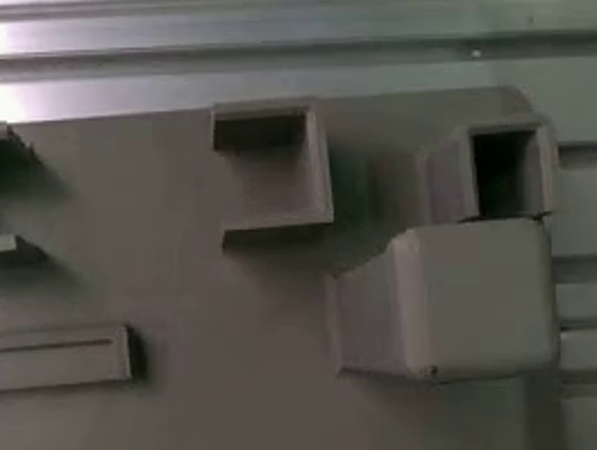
Give me the depth of the grey holder tray at <225, 405>. Measure in inches.
about 11.6 inches

Compute the norm of the vector from the grey holder tray at <225, 405> to the surface at <505, 362>. Measure in inches.
about 5.8 inches

dist the surface at <559, 385> to the surface at <1, 5> in inches?
about 9.1 inches

Give the 3D distance separating the surface at <332, 67> and the surface at <568, 171>. Measure in inches.
about 3.5 inches

